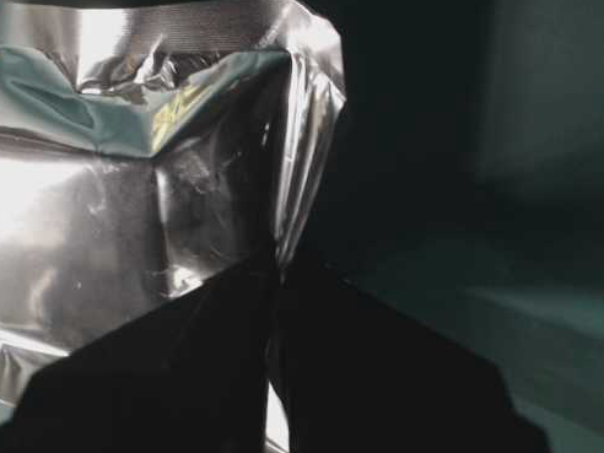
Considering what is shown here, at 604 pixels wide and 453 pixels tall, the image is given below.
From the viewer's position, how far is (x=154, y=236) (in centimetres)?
16.4

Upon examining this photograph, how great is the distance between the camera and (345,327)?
10.5 centimetres

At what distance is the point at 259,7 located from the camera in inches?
5.61

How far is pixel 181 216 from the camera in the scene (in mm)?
159

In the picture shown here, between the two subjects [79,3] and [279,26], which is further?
[79,3]

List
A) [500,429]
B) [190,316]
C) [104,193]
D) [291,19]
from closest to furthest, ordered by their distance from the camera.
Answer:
[500,429] < [190,316] < [291,19] < [104,193]

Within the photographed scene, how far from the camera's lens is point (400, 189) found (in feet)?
0.463

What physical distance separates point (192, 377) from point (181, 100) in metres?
0.079

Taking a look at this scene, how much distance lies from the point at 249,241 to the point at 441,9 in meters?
0.055

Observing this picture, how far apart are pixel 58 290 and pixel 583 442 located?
0.393 ft

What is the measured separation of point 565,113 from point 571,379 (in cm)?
4.4

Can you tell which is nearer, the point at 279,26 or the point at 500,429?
the point at 500,429

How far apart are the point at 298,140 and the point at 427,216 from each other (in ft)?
0.086

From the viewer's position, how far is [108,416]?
80 millimetres

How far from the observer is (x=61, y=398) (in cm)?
8.3

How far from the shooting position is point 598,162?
11.6 cm

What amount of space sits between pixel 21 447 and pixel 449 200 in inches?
3.22

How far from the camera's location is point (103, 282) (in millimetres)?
177

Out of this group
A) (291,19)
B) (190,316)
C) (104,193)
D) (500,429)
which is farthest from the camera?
(104,193)

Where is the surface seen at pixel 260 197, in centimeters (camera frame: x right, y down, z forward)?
(-0.8, -0.6, 15.0)

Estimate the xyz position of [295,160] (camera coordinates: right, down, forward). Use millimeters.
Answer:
(-1, -12, 143)

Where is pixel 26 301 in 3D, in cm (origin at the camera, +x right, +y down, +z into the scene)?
(-6.8, 1.9, 19.6)

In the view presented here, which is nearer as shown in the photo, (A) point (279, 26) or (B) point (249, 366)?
(B) point (249, 366)
